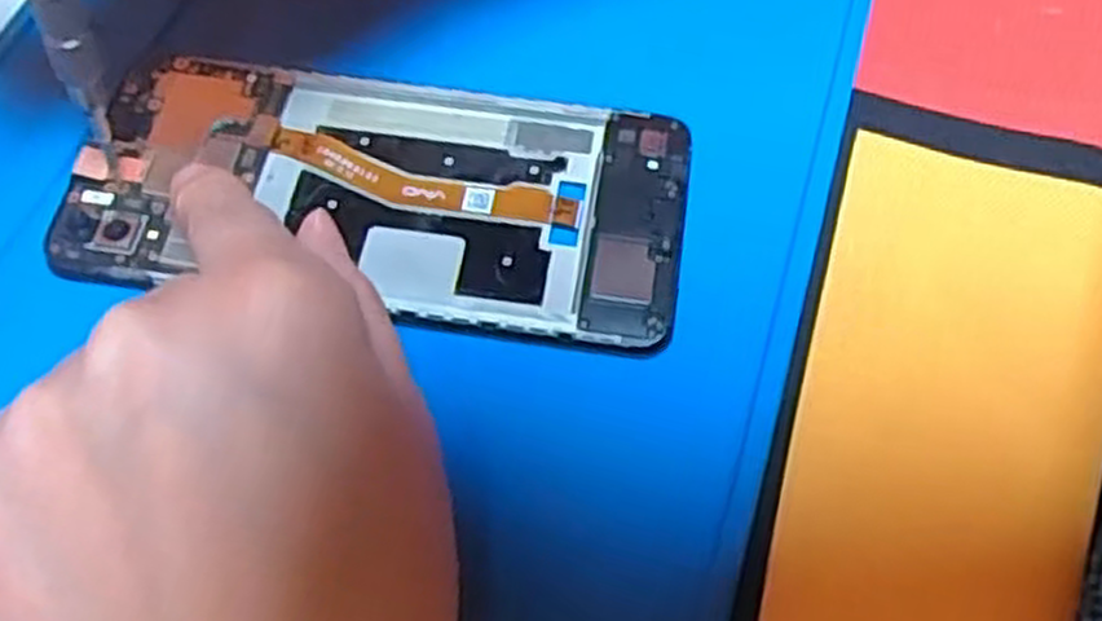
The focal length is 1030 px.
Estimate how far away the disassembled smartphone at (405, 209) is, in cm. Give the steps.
Opposite edges: (73, 160), (680, 242)
Actual span across the view: about 15.3 cm
Span in the image = sqrt((680 - 73)^2 + (242 - 160)^2) = 613 px
Distance from the camera = focal length * actual span / span in the image = 1030 * 15.3 / 613 = 25.7 cm
